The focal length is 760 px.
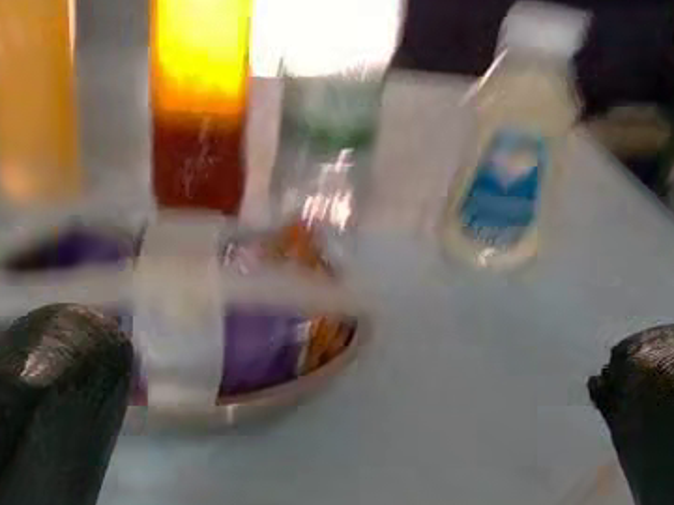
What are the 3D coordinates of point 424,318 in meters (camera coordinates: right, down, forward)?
(0.041, 0.032, 0.365)

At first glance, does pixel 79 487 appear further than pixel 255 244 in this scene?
No

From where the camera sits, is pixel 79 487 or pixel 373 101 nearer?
pixel 79 487

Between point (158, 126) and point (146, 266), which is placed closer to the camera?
point (146, 266)

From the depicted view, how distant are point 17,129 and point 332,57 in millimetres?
181

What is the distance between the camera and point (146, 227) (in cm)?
32.2

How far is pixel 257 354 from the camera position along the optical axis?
0.259 meters

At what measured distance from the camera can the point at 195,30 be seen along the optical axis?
392 mm

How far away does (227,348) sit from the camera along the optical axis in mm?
255

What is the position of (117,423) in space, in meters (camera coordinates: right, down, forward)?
(-0.028, 0.022, 0.094)

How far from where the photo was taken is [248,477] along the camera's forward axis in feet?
0.798

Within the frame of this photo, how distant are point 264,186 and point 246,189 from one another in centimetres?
1.6

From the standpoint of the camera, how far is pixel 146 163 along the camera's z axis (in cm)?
53.4

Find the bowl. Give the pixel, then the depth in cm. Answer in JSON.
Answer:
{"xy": [167, 328], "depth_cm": 25.2}

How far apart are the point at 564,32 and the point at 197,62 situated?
18.5 centimetres

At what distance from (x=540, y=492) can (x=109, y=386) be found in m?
0.203

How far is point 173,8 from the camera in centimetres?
38.8

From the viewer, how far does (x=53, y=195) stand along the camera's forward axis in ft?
1.450
